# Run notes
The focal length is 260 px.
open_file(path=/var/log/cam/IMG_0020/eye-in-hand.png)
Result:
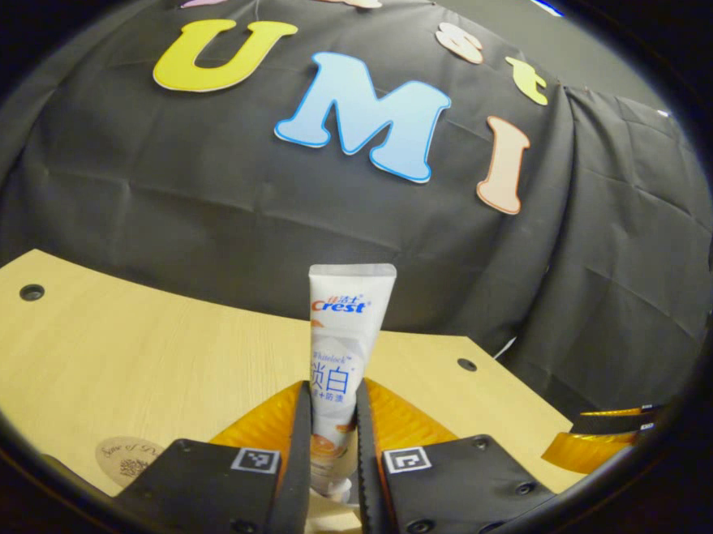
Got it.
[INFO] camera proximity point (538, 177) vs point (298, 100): point (298, 100)
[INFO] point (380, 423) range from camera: 0.091 meters
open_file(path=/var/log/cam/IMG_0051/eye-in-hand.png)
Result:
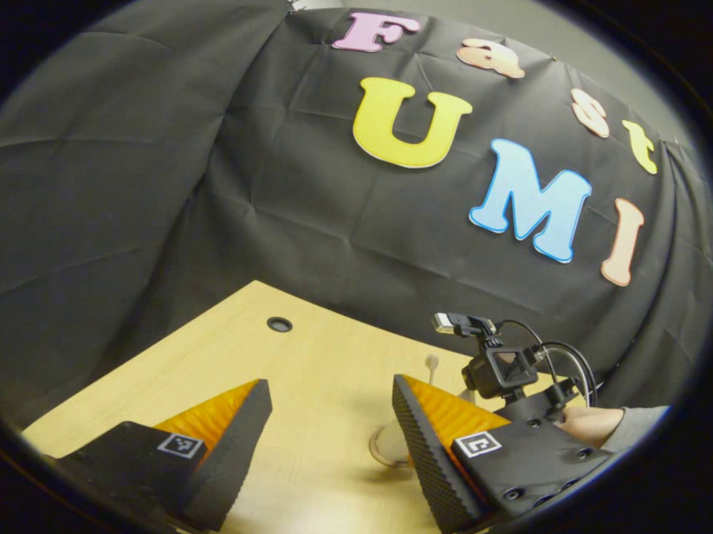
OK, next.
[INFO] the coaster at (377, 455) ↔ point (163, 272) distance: 0.949 meters
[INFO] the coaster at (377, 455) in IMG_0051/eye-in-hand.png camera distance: 0.303 meters
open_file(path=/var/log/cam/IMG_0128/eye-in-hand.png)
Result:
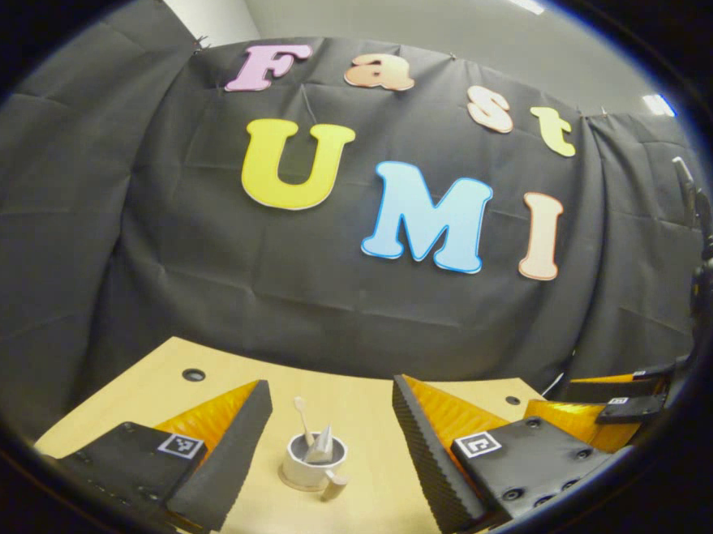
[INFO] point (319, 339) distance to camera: 0.818 meters
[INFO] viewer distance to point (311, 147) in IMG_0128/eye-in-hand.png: 0.777 meters
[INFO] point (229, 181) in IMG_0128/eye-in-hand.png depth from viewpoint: 0.747 meters
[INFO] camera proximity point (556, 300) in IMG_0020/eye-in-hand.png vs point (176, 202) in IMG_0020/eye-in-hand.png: point (176, 202) in IMG_0020/eye-in-hand.png
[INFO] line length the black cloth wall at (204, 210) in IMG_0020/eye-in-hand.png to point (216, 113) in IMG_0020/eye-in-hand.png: 0.266 meters
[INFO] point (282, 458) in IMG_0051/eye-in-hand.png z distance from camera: 0.250 meters
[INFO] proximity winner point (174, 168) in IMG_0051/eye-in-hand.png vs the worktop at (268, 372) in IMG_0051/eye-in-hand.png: the worktop at (268, 372) in IMG_0051/eye-in-hand.png
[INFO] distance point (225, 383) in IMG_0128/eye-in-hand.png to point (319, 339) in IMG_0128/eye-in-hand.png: 0.362 meters
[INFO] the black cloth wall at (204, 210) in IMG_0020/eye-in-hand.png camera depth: 0.498 meters
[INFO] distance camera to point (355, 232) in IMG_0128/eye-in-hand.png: 0.795 meters
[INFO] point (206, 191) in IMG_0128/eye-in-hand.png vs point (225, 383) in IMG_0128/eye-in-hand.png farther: point (206, 191) in IMG_0128/eye-in-hand.png
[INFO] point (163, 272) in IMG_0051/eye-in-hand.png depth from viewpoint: 0.778 meters
